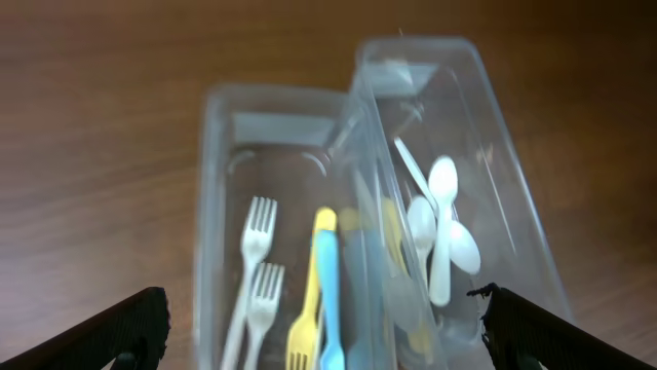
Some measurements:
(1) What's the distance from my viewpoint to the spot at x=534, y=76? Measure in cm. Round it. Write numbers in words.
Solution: Forty-nine centimetres
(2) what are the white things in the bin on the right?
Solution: They look like white plastic spoons.
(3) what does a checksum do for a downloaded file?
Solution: It lets you check that the file wasn't corrupted or changed along the way.
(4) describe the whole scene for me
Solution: Two clear plastic bins sit next to each other on a brown wood surface. The left one holds white, yellow and light blue plastic utensils, including forks, and the right one holds white spoons. Black gripper fingers show at the bottom corners.
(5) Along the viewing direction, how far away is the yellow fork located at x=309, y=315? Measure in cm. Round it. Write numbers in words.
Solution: Thirty-one centimetres
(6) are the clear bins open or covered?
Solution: They're open at the top, with no lids on.
